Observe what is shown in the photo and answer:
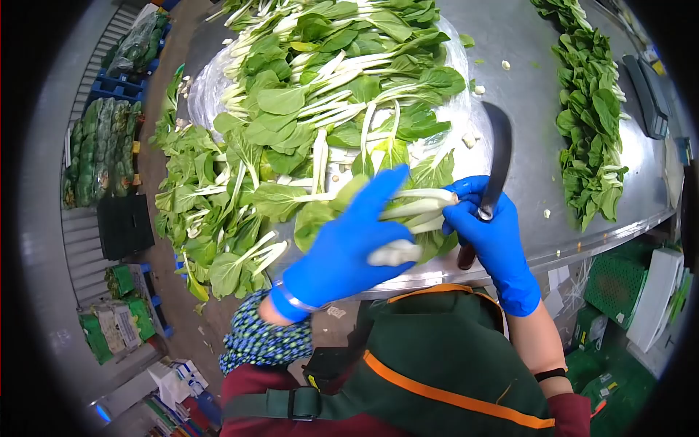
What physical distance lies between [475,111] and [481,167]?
12.1 cm

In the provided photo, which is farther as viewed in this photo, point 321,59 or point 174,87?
point 174,87

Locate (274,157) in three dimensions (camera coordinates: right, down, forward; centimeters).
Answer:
(-16.8, -11.7, 41.7)

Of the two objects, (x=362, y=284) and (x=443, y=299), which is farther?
(x=443, y=299)

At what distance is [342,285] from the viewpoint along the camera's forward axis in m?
0.197

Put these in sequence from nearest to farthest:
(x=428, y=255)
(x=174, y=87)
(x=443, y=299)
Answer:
(x=443, y=299) < (x=428, y=255) < (x=174, y=87)

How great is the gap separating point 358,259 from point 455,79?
0.398 meters

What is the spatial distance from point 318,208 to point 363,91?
0.257 metres

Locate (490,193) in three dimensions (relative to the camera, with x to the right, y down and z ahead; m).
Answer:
(0.115, -0.020, 0.170)

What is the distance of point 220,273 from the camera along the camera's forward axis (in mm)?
470

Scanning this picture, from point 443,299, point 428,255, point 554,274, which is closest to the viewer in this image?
point 443,299

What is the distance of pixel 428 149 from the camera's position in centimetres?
40.1

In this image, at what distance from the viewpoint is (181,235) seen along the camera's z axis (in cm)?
50.3

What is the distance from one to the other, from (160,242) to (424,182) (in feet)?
8.627

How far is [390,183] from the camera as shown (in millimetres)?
224

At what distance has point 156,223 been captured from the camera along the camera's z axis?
31.80 inches

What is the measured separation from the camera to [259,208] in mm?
451

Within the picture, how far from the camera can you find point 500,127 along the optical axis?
0.122 meters

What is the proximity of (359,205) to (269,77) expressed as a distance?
1.196 feet

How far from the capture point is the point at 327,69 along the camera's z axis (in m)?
0.377

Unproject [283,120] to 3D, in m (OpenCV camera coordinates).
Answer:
(-0.143, -0.182, 0.382)

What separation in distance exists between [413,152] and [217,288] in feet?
1.862
